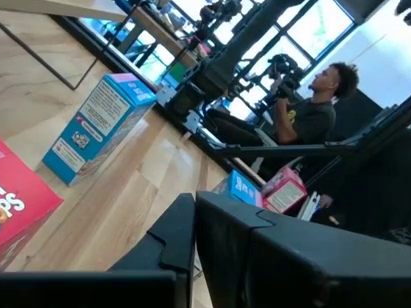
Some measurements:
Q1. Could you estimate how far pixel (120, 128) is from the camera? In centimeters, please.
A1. Around 31.4 cm

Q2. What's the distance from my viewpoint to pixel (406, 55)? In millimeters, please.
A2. Around 3870 mm

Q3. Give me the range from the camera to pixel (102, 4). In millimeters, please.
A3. Around 382 mm

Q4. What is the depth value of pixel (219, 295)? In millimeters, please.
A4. Around 76 mm

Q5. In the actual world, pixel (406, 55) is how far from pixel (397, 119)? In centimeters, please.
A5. Around 378.9 cm

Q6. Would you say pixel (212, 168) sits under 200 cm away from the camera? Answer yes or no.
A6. Yes

